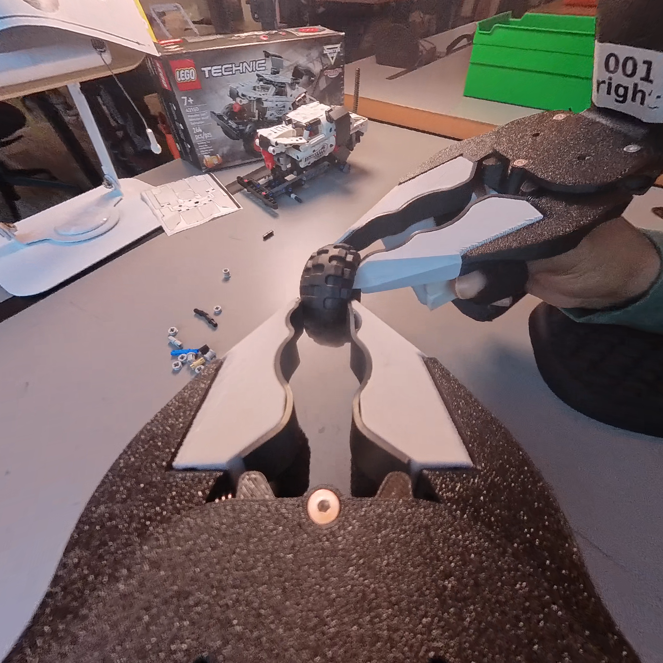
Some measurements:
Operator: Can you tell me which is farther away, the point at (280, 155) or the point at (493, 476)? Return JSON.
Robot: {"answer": "point at (280, 155)"}
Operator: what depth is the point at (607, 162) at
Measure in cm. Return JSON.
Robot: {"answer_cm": 12.5}
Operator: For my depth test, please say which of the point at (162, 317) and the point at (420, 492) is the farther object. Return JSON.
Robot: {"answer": "point at (162, 317)"}
